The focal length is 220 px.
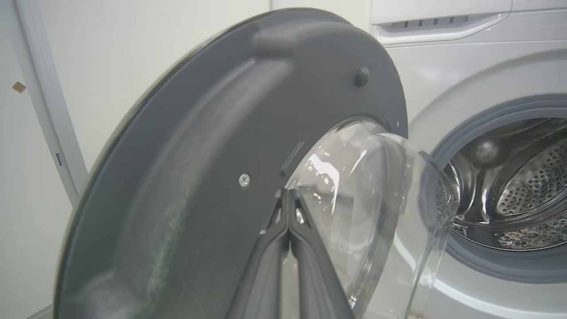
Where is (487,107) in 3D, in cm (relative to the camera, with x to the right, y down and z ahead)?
(31.7, -9.5, 32.4)

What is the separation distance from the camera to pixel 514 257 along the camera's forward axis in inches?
14.82

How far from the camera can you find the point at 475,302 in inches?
15.66

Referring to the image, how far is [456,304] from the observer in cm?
41.3

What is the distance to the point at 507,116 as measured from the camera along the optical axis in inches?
12.30

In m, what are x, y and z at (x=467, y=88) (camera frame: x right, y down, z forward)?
(0.288, -0.125, 0.327)

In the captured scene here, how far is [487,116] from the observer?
12.87 inches

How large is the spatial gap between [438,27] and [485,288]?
1.560 feet

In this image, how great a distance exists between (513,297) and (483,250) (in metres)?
0.10

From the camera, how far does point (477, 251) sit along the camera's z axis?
398 mm

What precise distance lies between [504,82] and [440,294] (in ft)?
1.31

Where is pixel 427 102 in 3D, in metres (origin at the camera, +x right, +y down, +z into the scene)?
(0.239, -0.111, 0.354)

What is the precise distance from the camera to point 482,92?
321 mm

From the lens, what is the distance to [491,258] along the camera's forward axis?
38.5cm

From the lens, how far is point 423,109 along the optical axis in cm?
36.2
